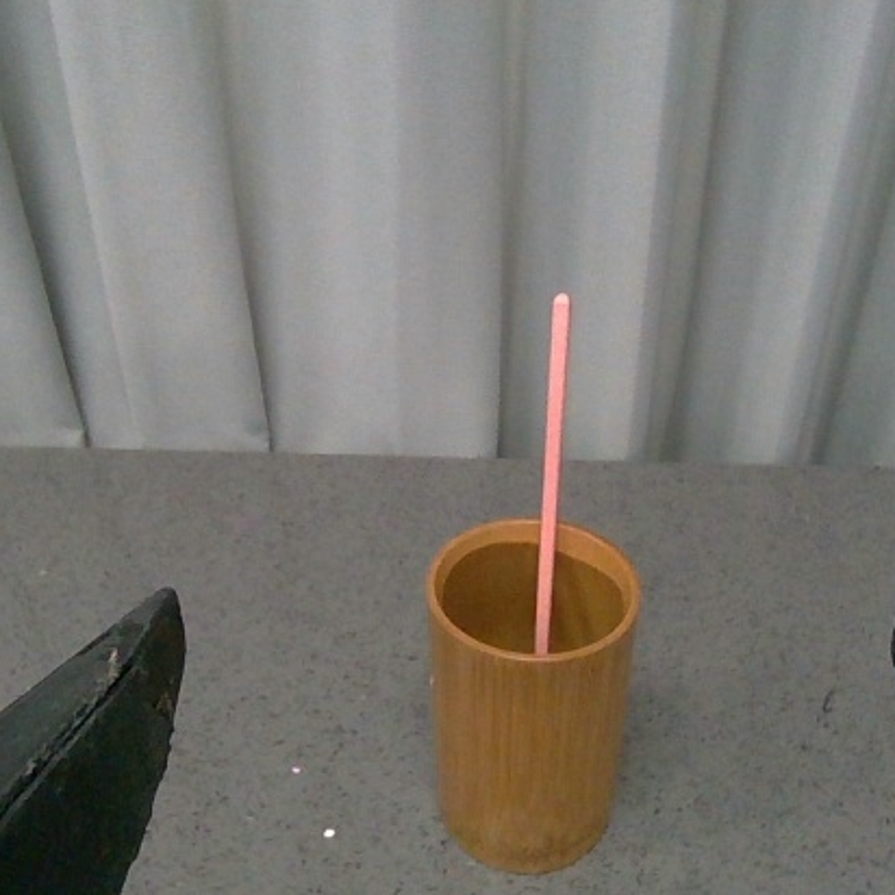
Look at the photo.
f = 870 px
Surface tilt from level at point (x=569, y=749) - 90 degrees
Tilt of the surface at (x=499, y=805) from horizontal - 89 degrees
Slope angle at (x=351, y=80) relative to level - 89 degrees
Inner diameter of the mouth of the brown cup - 75 millimetres
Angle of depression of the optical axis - 33 degrees
